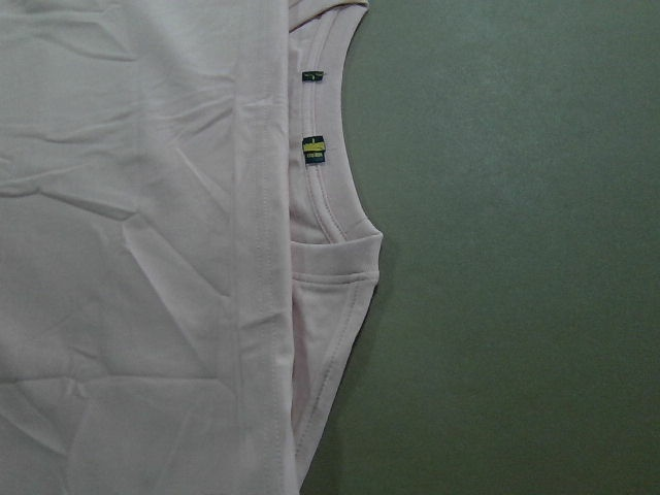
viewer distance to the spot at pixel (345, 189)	252 millimeters
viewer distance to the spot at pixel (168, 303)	250 millimeters
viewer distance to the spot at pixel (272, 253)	246 millimeters
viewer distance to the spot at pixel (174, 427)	227 millimeters
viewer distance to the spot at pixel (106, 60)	321 millimeters
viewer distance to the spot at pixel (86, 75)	320 millimeters
